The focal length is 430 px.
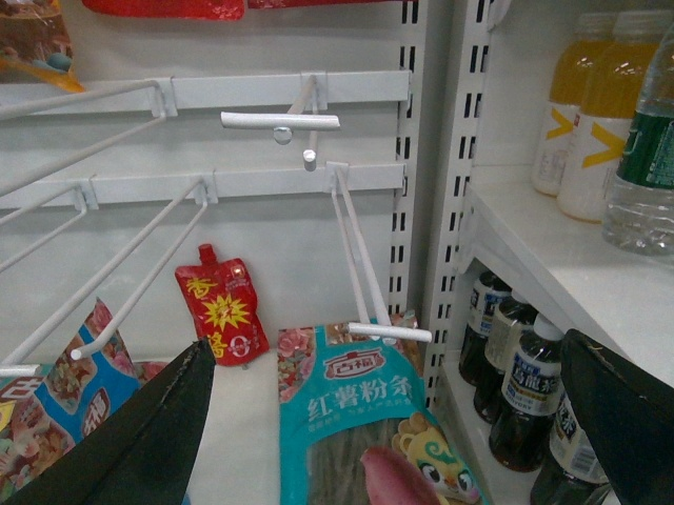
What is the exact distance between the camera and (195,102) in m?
0.425

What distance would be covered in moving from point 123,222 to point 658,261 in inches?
21.83

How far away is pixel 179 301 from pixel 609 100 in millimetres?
536

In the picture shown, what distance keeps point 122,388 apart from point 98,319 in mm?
63

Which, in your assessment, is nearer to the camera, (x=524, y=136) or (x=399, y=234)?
(x=524, y=136)

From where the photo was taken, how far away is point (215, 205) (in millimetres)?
508

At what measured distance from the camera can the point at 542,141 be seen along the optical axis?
474 millimetres

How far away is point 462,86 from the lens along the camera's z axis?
0.478 m

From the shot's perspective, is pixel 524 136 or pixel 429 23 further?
pixel 524 136

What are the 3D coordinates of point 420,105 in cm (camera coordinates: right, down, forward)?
(8.5, -18.6, 49.1)

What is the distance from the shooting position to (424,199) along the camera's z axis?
1.896ft

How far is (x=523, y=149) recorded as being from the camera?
0.518m

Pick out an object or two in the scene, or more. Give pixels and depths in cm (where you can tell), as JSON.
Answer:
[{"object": "hooks", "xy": [358, 253]}, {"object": "blue noodle bag", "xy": [358, 420], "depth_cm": 45.6}]

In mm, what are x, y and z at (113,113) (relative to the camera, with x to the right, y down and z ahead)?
(-243, -159, 437)

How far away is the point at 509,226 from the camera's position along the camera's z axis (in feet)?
1.381

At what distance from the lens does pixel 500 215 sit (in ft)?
1.461

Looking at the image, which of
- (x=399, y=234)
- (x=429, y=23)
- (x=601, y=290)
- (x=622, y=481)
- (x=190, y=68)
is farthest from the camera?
(x=399, y=234)

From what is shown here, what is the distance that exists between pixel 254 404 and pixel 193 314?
14.5cm
